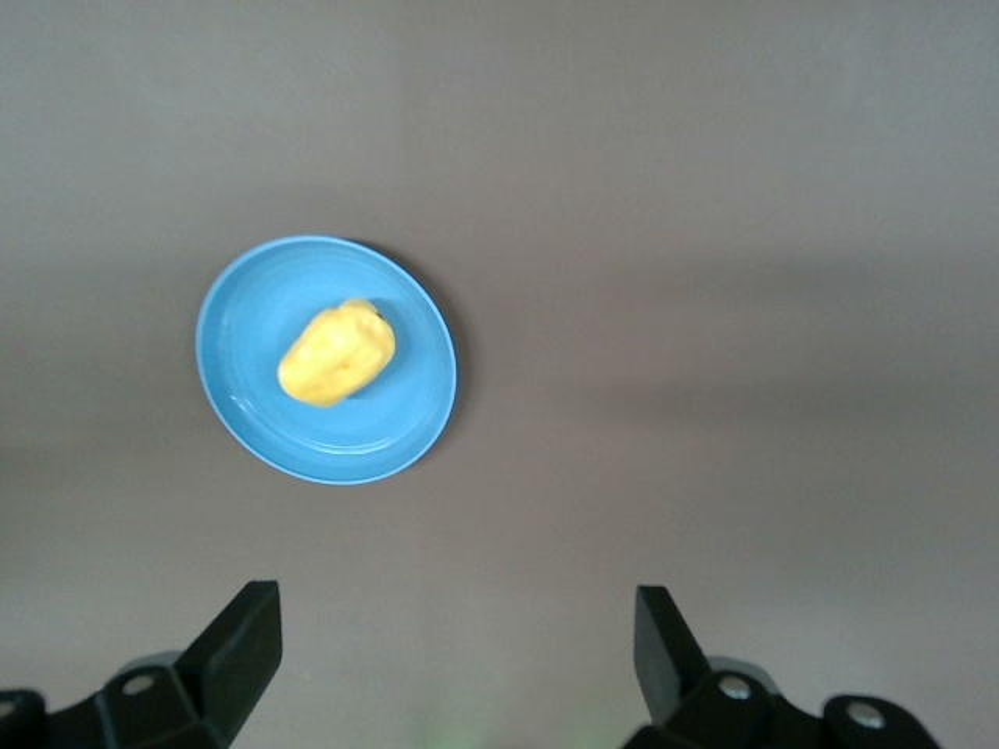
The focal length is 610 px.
Q1. Let's figure out how wide the yellow potato is. In m, please. Tell me briefly.
A1. Measured across, the yellow potato comes to 0.058 meters.

Q2. What would the yellow potato measure tip to tip in m? Tell me briefly.
A2. Physically, the yellow potato is about 0.084 meters in length.

Q3. Before the grasp: does the light-blue plate fit within a 0.1 meters grip aperture? Reply YES or NO.
A3. NO

Q4. Work out whether the yellow potato or the light-blue plate is the more distant one. Answer in a sentence.
A4. Given the yellow potato and the light-blue plate, the farther one from the lens is the light-blue plate.

